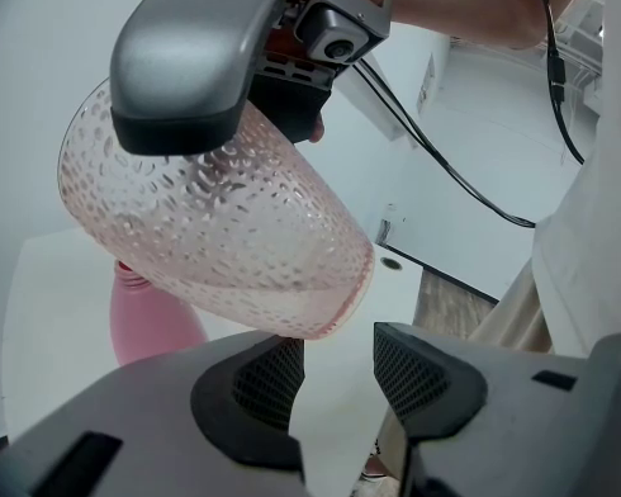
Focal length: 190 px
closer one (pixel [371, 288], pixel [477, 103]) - pixel [371, 288]
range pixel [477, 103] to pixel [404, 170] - 1.27 meters
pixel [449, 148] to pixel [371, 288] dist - 2.33 meters
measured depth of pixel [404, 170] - 2.04 meters
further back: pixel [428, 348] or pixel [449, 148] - pixel [449, 148]
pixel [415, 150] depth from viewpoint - 1.92 meters
